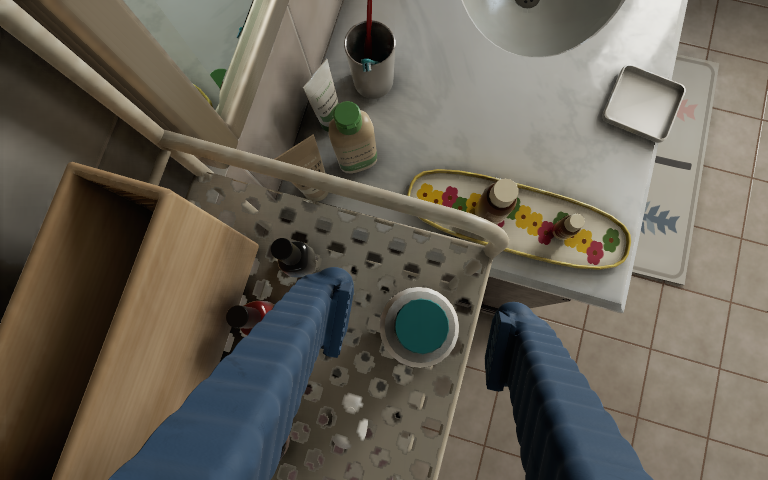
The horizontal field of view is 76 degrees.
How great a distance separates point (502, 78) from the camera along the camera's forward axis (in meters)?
0.785

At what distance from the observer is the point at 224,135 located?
0.461 meters

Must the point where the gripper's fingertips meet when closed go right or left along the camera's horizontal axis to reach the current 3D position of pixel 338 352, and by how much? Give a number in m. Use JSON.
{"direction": "left", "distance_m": 0.046}

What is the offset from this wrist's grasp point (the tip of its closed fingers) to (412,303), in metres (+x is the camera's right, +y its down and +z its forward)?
(-0.004, -0.013, 0.001)

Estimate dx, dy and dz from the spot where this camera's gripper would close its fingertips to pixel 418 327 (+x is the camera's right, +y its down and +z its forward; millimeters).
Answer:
(0, 1, -2)

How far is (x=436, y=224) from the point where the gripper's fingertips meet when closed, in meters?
0.445

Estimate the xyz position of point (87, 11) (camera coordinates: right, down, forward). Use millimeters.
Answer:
(-158, -122, 264)

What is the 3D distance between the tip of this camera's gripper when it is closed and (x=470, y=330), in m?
0.127

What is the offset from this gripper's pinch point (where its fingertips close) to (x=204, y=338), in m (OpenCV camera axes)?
(-0.154, 0.021, 0.068)

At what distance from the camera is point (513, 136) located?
2.517ft

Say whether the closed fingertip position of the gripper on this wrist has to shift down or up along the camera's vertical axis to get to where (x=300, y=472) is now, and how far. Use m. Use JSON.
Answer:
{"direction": "down", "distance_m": 0.135}

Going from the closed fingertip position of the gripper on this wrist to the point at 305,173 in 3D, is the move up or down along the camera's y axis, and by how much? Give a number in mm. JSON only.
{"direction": "up", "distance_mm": 99}

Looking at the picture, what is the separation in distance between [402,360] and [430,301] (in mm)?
53

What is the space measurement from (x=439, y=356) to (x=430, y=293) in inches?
1.61

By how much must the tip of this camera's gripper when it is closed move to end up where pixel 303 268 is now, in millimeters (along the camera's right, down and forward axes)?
(-85, -29, 94)

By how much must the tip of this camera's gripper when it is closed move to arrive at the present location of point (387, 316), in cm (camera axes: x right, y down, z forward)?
(-1.9, -0.1, 2.8)

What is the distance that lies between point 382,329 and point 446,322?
52 millimetres

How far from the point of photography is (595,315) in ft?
4.837

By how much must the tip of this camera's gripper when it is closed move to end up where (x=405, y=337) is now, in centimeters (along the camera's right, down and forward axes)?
(-0.8, 0.7, -0.3)

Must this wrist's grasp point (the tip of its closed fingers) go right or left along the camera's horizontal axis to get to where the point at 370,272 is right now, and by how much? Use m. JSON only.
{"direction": "left", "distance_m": 0.033}
